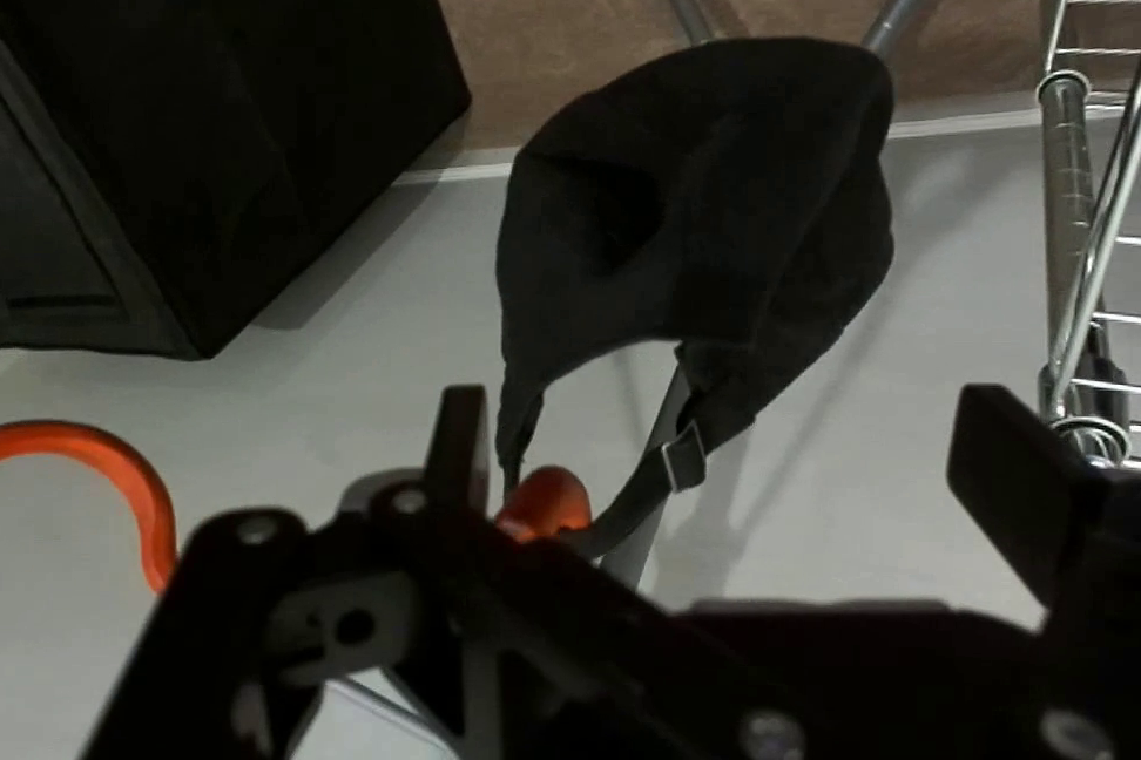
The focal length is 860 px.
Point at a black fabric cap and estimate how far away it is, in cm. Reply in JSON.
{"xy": [736, 210], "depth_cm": 26.0}
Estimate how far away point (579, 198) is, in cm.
28.7
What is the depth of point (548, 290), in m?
0.271
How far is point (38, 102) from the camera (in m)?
0.866
